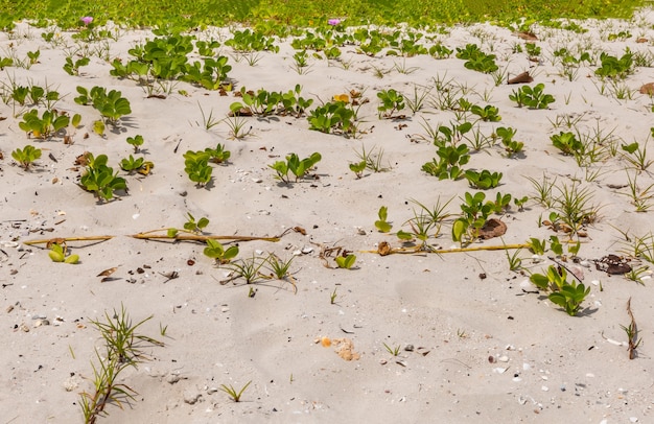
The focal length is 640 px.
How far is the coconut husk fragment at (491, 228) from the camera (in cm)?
373.8
